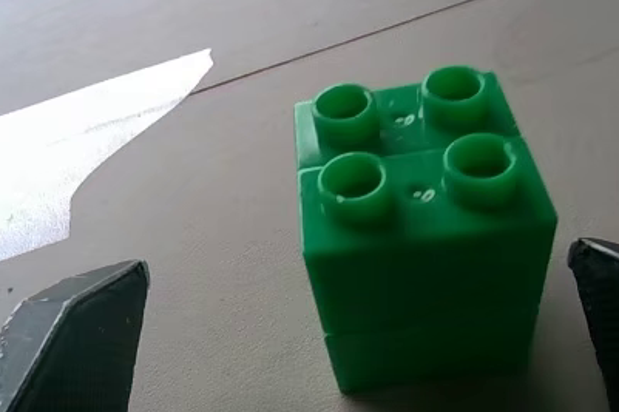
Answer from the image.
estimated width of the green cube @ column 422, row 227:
3.3 cm
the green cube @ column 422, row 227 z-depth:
7.9 cm
